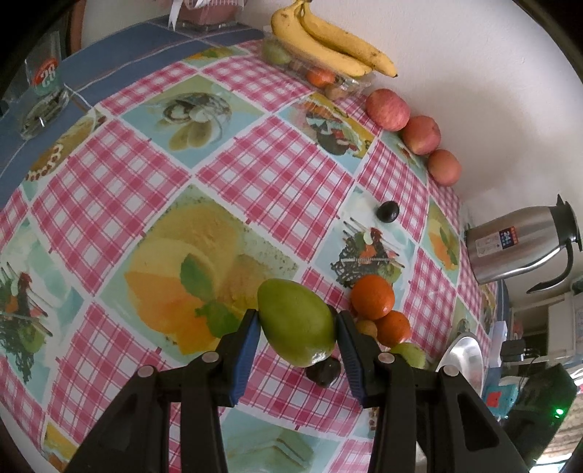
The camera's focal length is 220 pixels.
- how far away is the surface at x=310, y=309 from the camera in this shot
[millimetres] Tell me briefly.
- The camera is 109 mm from the surface at x=310, y=309.
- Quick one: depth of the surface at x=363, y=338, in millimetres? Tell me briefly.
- Roughly 90 mm from the viewpoint.
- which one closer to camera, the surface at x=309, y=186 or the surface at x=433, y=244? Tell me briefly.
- The surface at x=309, y=186 is closer.
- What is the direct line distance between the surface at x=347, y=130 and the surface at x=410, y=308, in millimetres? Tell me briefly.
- My estimate is 243 mm.
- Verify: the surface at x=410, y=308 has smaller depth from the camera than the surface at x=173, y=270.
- No.
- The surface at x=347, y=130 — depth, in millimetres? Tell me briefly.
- Somewhere near 264 mm.
